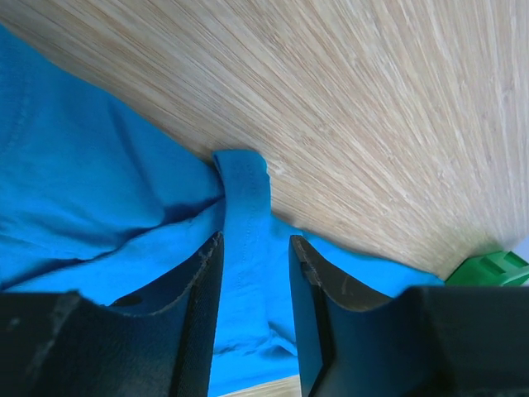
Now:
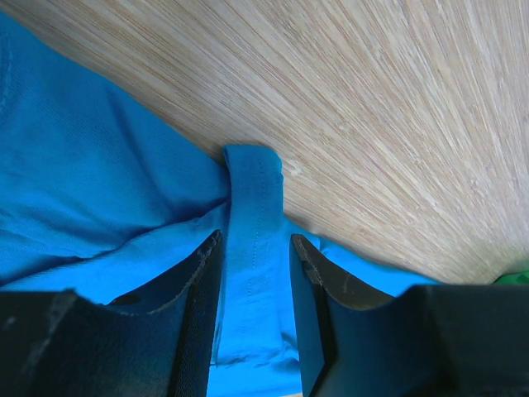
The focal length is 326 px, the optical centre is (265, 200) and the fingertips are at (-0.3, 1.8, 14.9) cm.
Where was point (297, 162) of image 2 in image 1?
[281, 162]
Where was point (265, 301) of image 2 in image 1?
[254, 293]
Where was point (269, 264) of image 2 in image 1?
[257, 258]
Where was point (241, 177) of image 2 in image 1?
[232, 180]
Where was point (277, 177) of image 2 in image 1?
[264, 178]
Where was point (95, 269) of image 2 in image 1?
[95, 269]
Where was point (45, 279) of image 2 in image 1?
[48, 281]
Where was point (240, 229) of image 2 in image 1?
[233, 228]
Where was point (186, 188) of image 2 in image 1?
[180, 191]
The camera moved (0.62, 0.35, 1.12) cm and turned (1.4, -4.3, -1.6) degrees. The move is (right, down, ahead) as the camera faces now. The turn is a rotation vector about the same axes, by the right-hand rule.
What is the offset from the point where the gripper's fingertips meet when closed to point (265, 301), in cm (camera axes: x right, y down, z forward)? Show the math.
In image 1: (254, 293)
Lens distortion: small, but the point shifts too little to triangulate reliably
Depth ≈ 20.8 cm
Right of the camera = (x − centre x) × depth / focal length = (265 − 265) × 20.8 / 326 = 0.0 cm
Down from the camera = (y − centre y) × depth / focal length = (301 − 200) × 20.8 / 326 = 6.4 cm
From the fingertips = (right, down, depth) − fingertips = (0.0, 6.4, 20.8) − (-0.3, 1.8, 14.9) = (0.3, 4.6, 5.9) cm
Is that point where the fingertips would close? no
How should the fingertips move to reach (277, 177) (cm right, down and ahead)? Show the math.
In image 1: (264, 178)
Lens distortion: small
With the camera's turn undone = (264, 178) rotated by (-1.4, 4.3, 1.6) degrees = (289, 186)
Shift in x = 289 − 277 = 12 px
Pixels from centre = 289 − 265 = 24 px
Depth = (focal length × move right − pixels from centre × move ahead) / shift = (326 × 0.62 − 24 × 1.12) / 12 = (202.12 − 26.88) / 12 = 175.24 / 12 = 14.6 cm
Right of the camera = (x − centre x) × depth / focal length = (277 − 265) × 14.6 / 326 = 0.5 cm
Down from the camera = (y − centre y) × depth / focal length = (177 − 200) × 14.6 / 326 = -1.0 cm
From the fingertips = (right, down, depth) − fingertips = (0.5, -1.0, 14.6) − (-0.3, 1.8, 14.9) = (0.8, -2.8, -0.3) cm
Is that point where the fingertips would close? no
